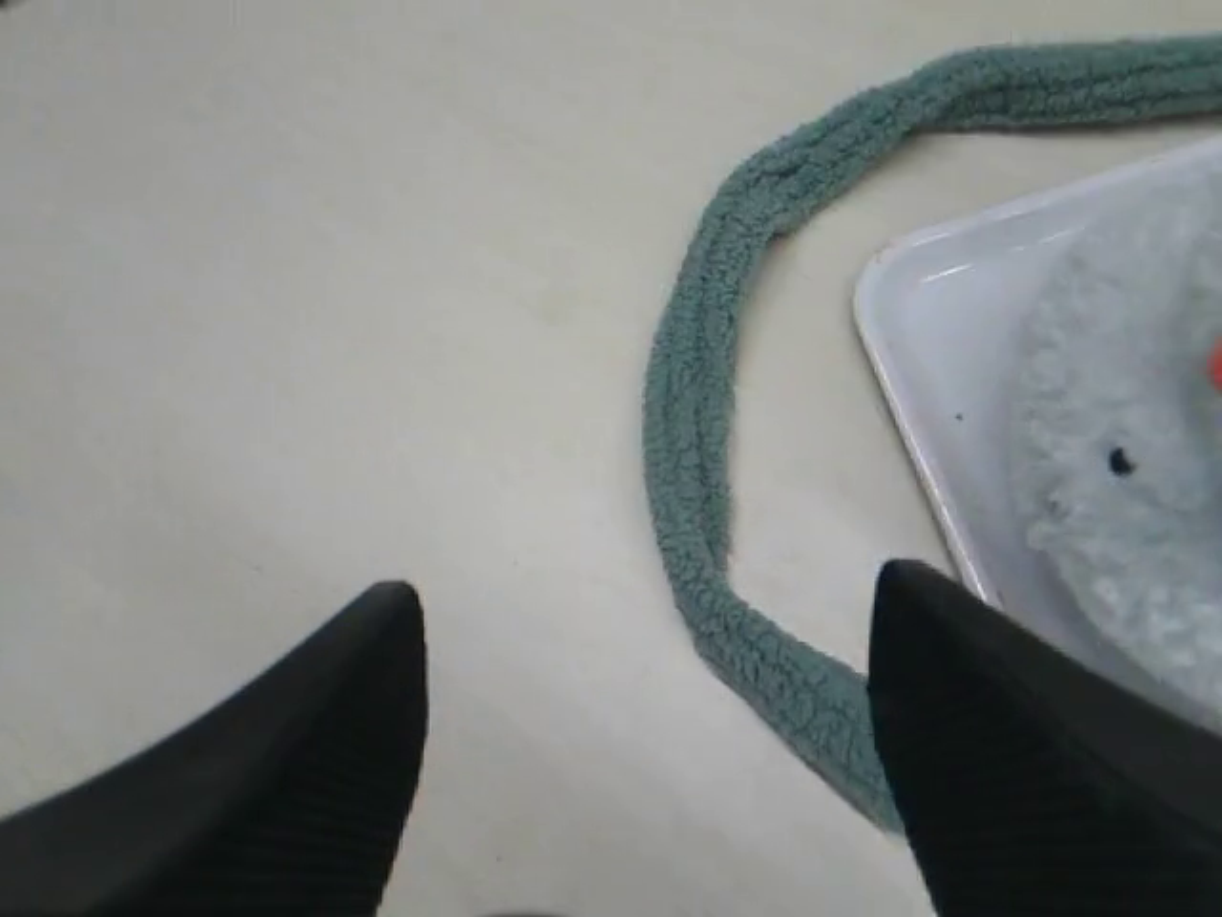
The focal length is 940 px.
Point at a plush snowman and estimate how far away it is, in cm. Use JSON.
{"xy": [1117, 392], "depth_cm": 23.3}
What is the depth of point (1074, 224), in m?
0.349
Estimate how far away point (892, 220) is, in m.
0.365
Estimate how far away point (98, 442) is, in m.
0.393
